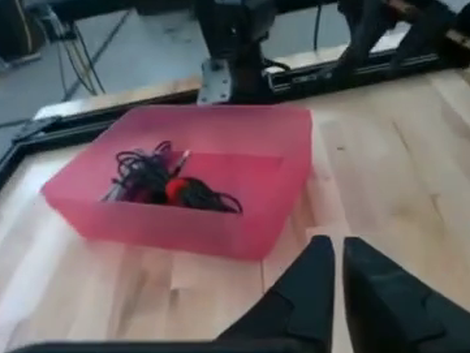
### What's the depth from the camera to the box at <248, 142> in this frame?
about 52.8 centimetres

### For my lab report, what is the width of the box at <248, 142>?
about 27.2 centimetres

